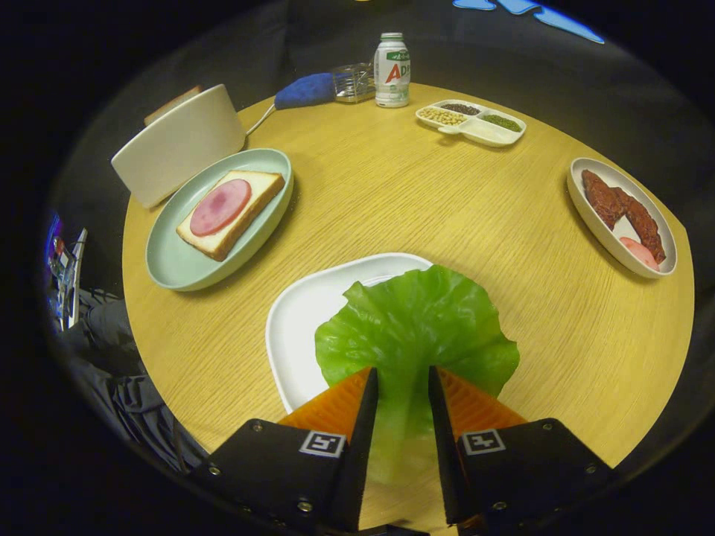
Operator: Estimate the true distance between the leafy greens @ (415,320) and the surface at (286,269).
Robot: 11.6 centimeters.
Operator: i need the depth for the white tray @ (296,320)
Robot: 17.1 centimeters.
Operator: Depth of the leafy greens @ (415,320) from the viewer?
Robot: 14.3 centimeters.
Operator: Which has the larger depth value, the surface at (413,147) or the surface at (475,321)?
Robot: The surface at (413,147).
Operator: Checking: how far is the surface at (547,402) from my camera right now?
Robot: 11.1 centimeters.
Operator: what depth is the surface at (314,351) at
Robot: 15.9 centimeters.
